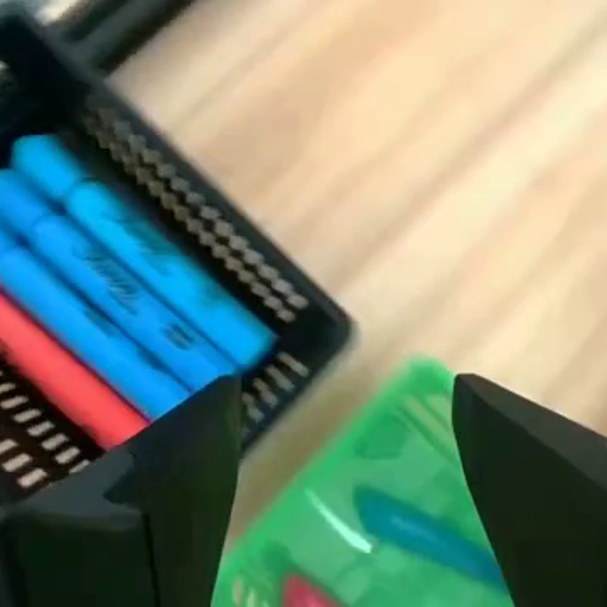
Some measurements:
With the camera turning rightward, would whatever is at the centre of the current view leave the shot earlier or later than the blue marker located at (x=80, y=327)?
Later.
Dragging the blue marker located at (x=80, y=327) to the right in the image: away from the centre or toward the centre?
Toward the centre.
